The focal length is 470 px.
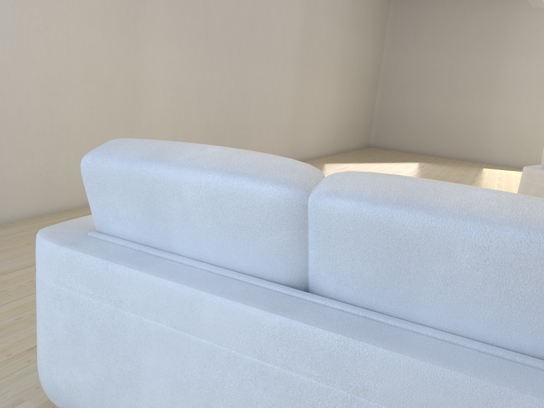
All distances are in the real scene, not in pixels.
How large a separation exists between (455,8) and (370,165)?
4683 millimetres

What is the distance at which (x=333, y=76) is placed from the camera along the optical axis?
8.11 meters

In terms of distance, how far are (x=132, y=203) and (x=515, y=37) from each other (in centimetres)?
1051

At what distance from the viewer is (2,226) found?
3.02 meters

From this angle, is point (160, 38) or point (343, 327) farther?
point (160, 38)

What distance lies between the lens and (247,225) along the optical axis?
1047 mm

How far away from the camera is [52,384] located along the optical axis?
4.26ft

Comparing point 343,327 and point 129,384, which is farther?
point 129,384

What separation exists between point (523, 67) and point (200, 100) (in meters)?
7.81

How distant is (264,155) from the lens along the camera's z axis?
109 cm

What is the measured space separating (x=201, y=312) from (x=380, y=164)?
744cm

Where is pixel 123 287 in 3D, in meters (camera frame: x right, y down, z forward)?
(-0.35, 0.20, 1.12)

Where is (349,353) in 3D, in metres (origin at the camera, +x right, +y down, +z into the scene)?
(0.15, 0.28, 0.88)

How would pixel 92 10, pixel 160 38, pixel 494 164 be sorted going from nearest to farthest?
pixel 92 10 → pixel 160 38 → pixel 494 164

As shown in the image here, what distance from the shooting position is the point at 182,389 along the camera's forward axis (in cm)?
108

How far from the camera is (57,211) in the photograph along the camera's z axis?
135 inches

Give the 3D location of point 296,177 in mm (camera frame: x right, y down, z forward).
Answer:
(53, -57, 1002)

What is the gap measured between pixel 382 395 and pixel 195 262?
0.53 meters

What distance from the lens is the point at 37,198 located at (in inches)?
129

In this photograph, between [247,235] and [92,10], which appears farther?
[92,10]

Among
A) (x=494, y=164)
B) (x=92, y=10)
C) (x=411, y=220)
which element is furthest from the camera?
(x=494, y=164)

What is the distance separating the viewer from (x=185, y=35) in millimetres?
4359

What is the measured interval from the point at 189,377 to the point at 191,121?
12.7 ft
